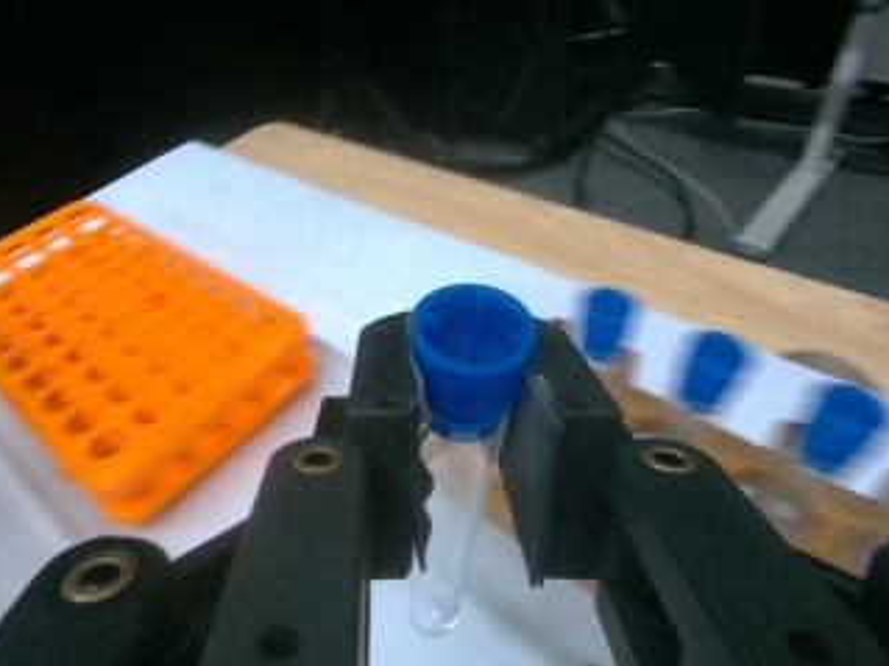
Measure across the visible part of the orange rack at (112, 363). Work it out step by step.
Real span ≈ 12.2 cm
Edges: (22, 417), (200, 260)
Apparent span = √((200 - 22)² + (417 - 260)²) = 237 px
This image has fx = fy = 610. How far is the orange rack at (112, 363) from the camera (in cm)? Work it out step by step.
Depth = focal length · real span / apparent span = 610 · 12.2 / 237 = 31.4 cm
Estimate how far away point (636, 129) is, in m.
1.77
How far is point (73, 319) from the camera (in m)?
0.33
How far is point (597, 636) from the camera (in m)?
0.23
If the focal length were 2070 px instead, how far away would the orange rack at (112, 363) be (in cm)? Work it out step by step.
Depth = focal length · real span / apparent span = 2070 · 12.2 / 237 = 106.6 cm
